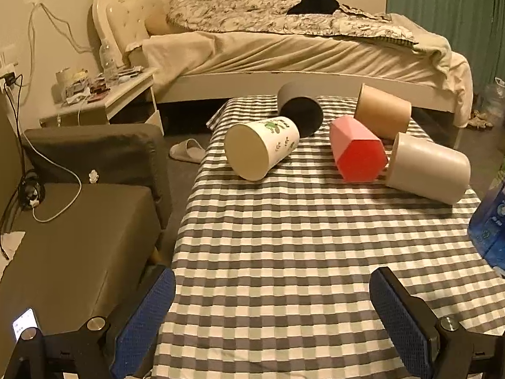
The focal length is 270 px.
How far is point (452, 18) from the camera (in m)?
2.025
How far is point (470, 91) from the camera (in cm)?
116.6
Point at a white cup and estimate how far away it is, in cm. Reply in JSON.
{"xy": [254, 147], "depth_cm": 29.6}
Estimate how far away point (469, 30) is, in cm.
205.6
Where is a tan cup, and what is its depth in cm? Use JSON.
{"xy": [384, 113], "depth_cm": 37.0}
